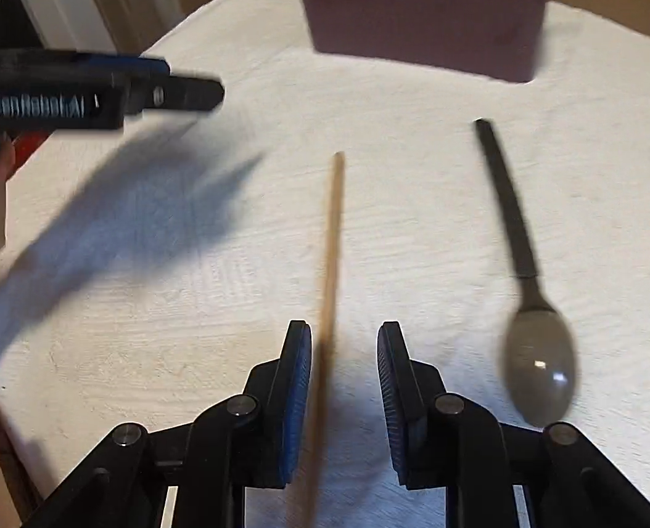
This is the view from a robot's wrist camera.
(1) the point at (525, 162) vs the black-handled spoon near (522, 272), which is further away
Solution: The point at (525, 162).
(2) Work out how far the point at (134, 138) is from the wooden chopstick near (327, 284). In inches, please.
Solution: 8.1 in.
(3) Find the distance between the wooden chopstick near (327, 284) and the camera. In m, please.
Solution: 0.163 m.
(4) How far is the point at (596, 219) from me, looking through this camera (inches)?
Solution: 6.0 in.
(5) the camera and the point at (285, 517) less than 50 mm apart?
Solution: Nope.
